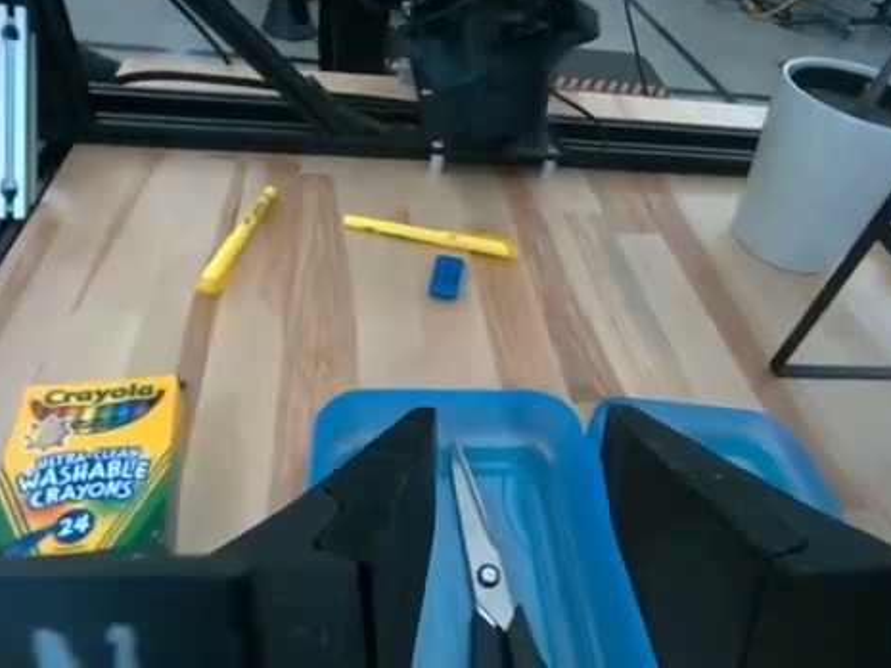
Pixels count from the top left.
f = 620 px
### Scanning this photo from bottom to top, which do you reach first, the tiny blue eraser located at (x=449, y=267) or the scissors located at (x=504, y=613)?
the scissors

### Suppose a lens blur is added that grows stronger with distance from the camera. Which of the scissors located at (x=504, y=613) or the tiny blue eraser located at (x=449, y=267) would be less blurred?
the scissors

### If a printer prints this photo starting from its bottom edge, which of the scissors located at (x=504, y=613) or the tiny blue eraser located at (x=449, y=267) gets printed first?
the scissors

